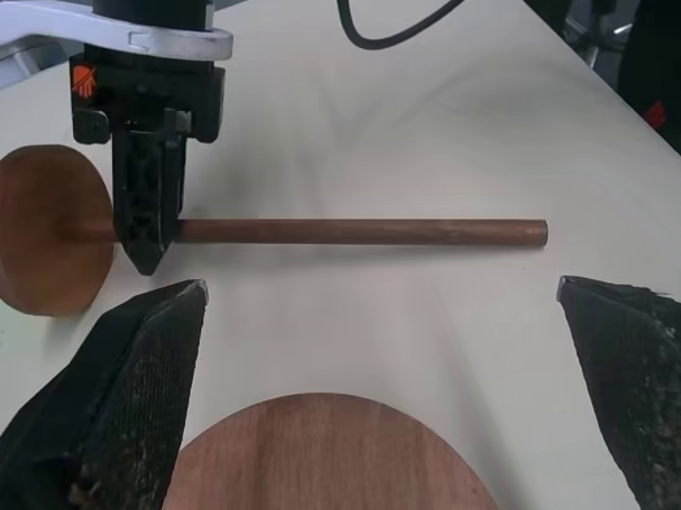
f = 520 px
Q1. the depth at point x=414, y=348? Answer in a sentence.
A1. It's about 20.9 cm away.

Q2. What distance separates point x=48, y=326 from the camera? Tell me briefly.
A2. 27.6 cm or so.

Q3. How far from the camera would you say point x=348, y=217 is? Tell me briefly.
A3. 26.8 cm.

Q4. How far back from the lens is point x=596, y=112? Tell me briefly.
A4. Close to 27.4 cm.

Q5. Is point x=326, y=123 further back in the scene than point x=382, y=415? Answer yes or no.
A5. Yes

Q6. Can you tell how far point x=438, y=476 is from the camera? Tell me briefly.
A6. Somewhere near 16.3 cm.

